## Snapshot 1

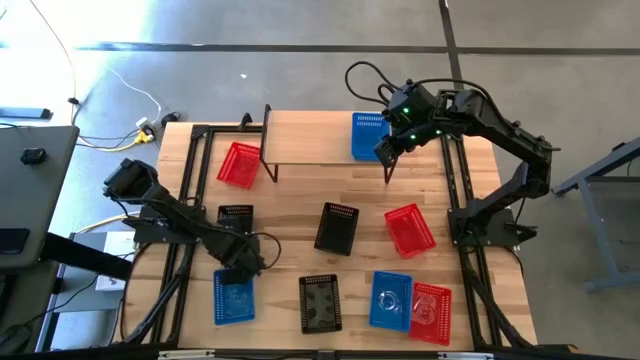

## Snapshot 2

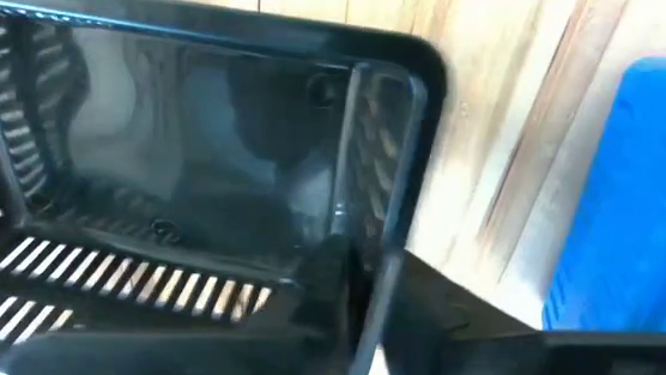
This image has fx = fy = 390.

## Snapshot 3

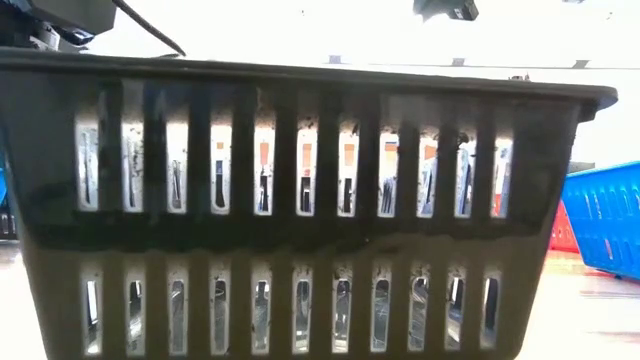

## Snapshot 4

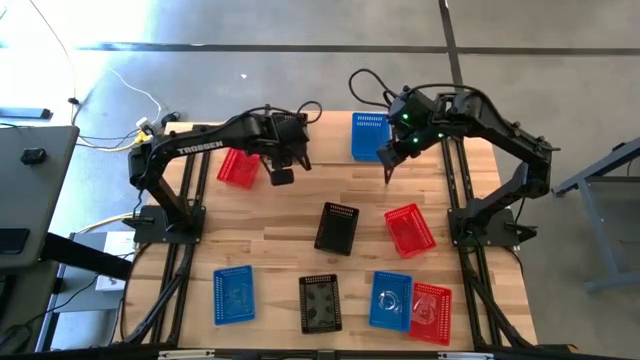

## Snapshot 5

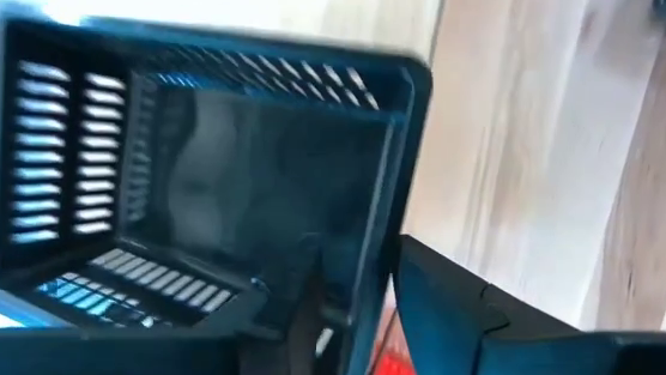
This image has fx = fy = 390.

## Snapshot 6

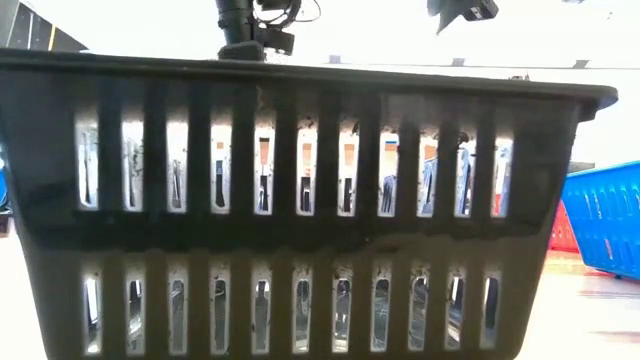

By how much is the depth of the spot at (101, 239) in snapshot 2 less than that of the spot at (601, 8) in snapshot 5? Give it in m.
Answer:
0.10m
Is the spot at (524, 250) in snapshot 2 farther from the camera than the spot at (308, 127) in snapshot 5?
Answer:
nope
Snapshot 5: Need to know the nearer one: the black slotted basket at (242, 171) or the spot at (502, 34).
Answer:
the black slotted basket at (242, 171)
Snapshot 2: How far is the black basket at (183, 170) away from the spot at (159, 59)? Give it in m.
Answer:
0.04m
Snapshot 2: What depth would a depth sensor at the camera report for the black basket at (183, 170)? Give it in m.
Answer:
0.13m
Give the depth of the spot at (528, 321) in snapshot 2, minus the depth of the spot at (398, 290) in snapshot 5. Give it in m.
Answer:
0.06m
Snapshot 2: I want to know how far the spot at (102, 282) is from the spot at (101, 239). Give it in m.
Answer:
0.02m
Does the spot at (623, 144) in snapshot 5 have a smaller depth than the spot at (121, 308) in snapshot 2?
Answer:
nope
